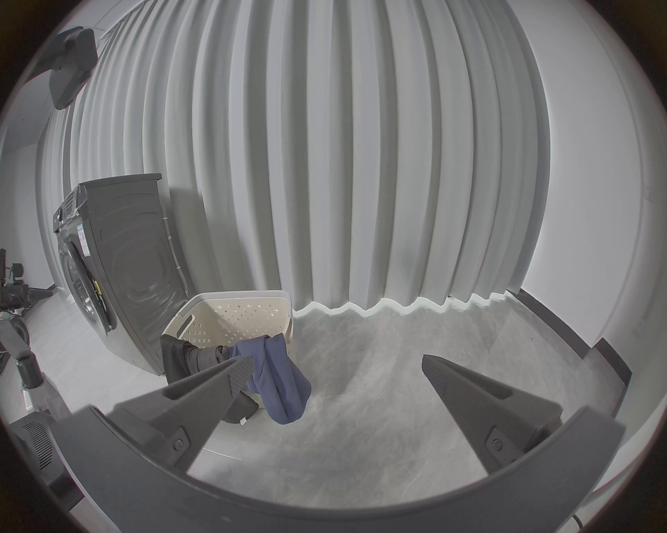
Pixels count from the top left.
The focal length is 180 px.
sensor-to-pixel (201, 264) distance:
87 cm
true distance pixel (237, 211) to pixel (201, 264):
38 cm
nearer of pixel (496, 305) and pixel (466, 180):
Pixel (466, 180)
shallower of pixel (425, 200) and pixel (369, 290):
Pixel (425, 200)
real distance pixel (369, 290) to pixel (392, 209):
42 cm
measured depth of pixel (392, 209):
82 cm
